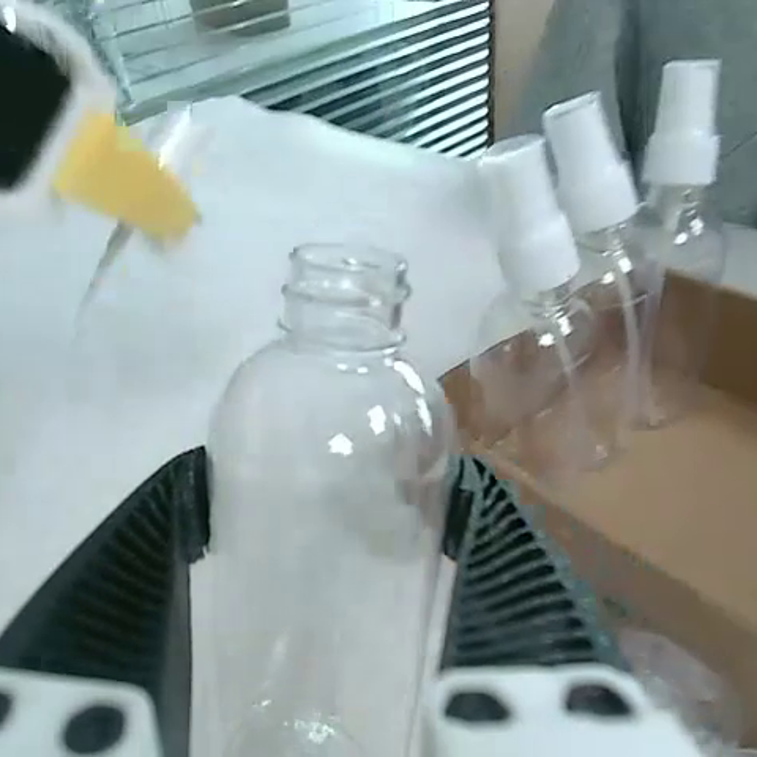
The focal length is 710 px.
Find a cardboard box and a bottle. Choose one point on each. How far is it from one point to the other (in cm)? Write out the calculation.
Cardboard box: at (699, 529), depth ≈ 27.3 cm
Bottle: at (682, 229), depth ≈ 27.0 cm
Difference in the image plane ≈ 11.4 cm
Depth difference = 27.3 - 27.0 = 0.3 cm
Total distance = √(difference in the image plane² + depth difference²) = √(11.4² + 0.3²) = 11.4 cm
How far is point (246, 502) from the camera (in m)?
0.125
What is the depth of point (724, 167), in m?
0.425
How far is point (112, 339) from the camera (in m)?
0.415
